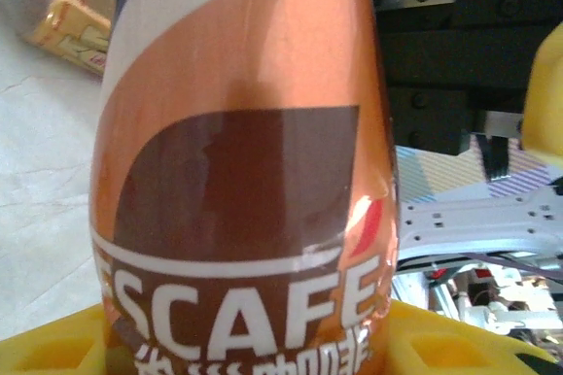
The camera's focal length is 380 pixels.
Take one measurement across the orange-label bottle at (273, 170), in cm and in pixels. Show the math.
Physical size ≈ 4.8 cm
Edges: (92, 170), (392, 170)
Size in pixels = 392 − 92 = 300 px
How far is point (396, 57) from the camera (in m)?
0.15
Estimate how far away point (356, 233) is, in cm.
5.7
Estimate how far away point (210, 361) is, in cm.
5.5
